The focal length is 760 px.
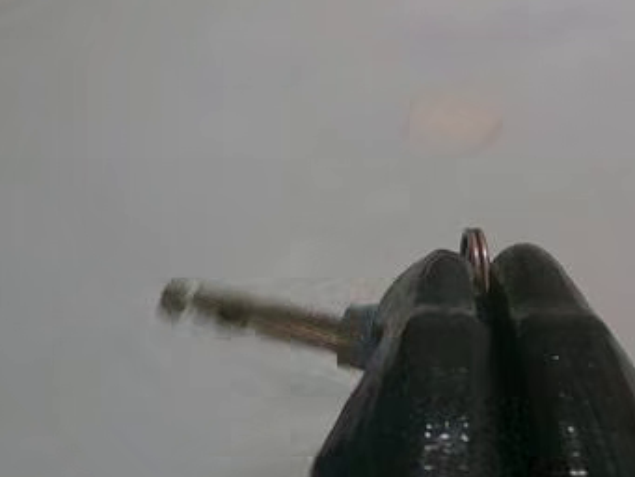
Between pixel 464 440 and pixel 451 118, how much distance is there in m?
0.325

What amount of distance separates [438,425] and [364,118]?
325 mm

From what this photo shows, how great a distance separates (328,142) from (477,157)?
0.070 m

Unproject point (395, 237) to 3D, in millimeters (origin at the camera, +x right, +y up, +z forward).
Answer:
(30, 0, 291)

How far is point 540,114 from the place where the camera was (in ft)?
1.212

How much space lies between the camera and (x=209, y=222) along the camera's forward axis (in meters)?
0.308

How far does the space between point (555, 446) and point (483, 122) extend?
1.059 feet

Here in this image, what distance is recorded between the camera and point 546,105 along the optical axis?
37.9cm

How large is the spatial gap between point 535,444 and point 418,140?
0.302 m

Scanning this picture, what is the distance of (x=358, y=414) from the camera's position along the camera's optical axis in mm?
66

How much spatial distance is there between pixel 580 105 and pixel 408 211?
13.4cm

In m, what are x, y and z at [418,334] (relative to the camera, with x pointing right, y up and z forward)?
(0.009, -0.009, 0.069)

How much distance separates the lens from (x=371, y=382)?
0.068 meters

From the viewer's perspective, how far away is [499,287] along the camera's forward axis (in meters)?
0.086

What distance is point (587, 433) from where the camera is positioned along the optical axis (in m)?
0.060

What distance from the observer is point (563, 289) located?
8.2 cm

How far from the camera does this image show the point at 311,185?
32.8 centimetres

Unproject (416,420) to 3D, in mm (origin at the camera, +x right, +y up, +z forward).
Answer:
(8, -15, 62)
